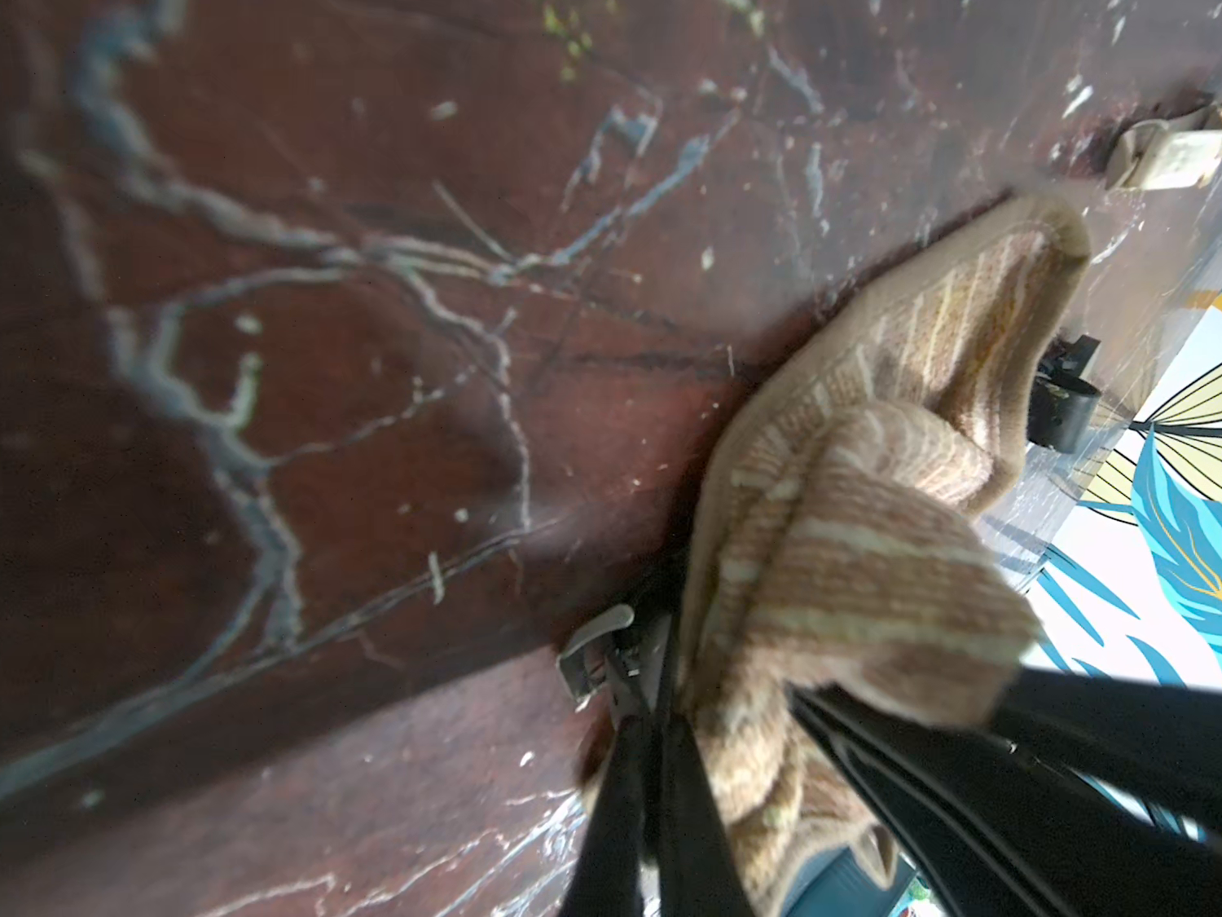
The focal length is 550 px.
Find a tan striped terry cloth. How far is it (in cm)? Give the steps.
Position in the image: (846, 585)
Edge pixels: (695, 529), (995, 569)
Apparent span = √((995 − 695)² + (569 − 529)²) = 303 px
Actual span ≈ 4.8 cm
Distance from the camera = focal length × actual span ÷ apparent span = 550 × 4.8 ÷ 303 = 8.7 cm
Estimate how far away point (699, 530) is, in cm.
10.2
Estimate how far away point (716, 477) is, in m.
0.10
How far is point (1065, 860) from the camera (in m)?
0.06
